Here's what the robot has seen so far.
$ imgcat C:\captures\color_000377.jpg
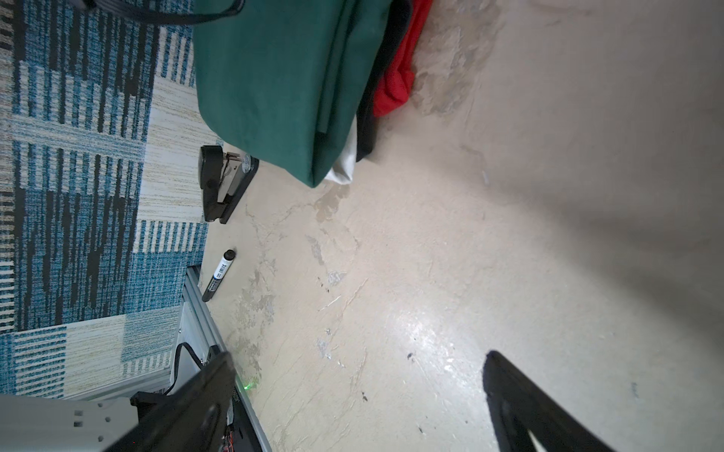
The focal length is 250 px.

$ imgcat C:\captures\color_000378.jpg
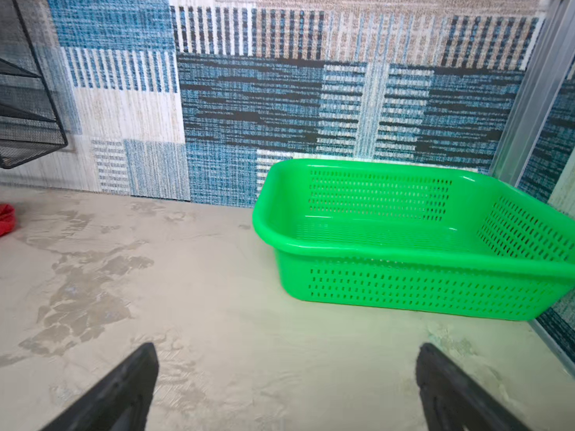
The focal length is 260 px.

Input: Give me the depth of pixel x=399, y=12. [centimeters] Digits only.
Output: 38.6
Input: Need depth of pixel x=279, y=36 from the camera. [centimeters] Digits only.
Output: 41.9
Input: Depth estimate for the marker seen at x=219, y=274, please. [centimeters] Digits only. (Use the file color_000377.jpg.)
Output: 43.0
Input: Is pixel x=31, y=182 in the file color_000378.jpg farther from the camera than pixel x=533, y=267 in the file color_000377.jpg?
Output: Yes.
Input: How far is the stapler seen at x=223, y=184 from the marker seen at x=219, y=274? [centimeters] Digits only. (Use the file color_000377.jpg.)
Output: 14.8
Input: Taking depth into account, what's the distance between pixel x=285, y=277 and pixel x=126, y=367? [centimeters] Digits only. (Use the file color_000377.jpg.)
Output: 58.9
